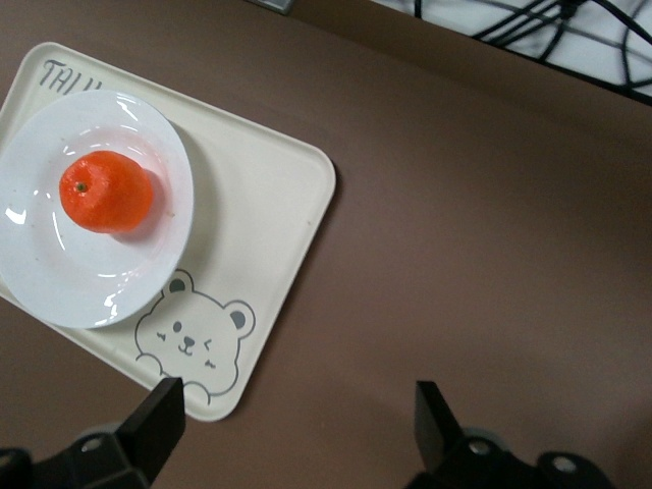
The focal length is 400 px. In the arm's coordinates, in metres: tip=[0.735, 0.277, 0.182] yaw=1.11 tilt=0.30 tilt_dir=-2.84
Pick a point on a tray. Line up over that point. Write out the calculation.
Tray: at (263, 182)
Where the gripper would land: (358, 335)
Offset right in the image ≈ -0.085 m
Offset up in the image ≈ 0.138 m
Image right, in the arm's axes = (cos(yaw), sin(yaw)) = (cos(1.11), sin(1.11)) = (0.445, 0.896)
Image up, in the arm's axes = (-sin(yaw), cos(yaw)) = (-0.896, 0.445)
Move = offset right × image right + offset up × image up = -0.085 × (0.445, 0.896) + 0.138 × (-0.896, 0.445) = (-0.161, -0.015) m
New position = tip + move = (0.735, 0.277) + (-0.161, -0.015) = (0.574, 0.262) m
Distance to move = √((-0.161)² + (-0.015)²) = 0.162 m
Lined up before the move (within 0.02 m)? 0.162 ≥ 0.02, so no
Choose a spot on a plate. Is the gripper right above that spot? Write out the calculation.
Plate: at (75, 277)
Where the gripper would land: (358, 335)
Offset right in the image ≈ -0.278 m
Offset up in the image ≈ 0.053 m
Image right, in the arm's axes = (cos(yaw), sin(yaw)) = (cos(1.11), sin(1.11)) = (0.445, 0.896)
Image up, in the arm's axes = (-sin(yaw), cos(yaw)) = (-0.896, 0.445)
Move = offset right × image right + offset up × image up = -0.278 × (0.445, 0.896) + 0.053 × (-0.896, 0.445) = (-0.171, -0.226) m
New position = tip + move = (0.735, 0.277) + (-0.171, -0.226) = (0.564, 0.051) m
Distance to move = √((-0.171)² + (-0.226)²) = 0.283 m
Lined up (within 0.02 m)? 0.283 ≥ 0.02, so no
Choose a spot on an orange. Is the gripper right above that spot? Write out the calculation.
Orange: at (105, 187)
Where the gripper would land: (358, 335)
Offset right in the image ≈ -0.202 m
Offset up in the image ≈ 0.126 m
Image right, in the arm's axes = (cos(yaw), sin(yaw)) = (cos(1.11), sin(1.11)) = (0.445, 0.896)
Image up, in the arm's axes = (-sin(yaw), cos(yaw)) = (-0.896, 0.445)
Move = offset right × image right + offset up × image up = -0.202 × (0.445, 0.896) + 0.126 × (-0.896, 0.445) = (-0.203, -0.125) m
New position = tip + move = (0.735, 0.277) + (-0.203, -0.125) = (0.532, 0.152) m
Distance to move = √((-0.203)² + (-0.125)²) = 0.238 m
Lined up (within 0.02 m)? 0.238 ≥ 0.02, so no
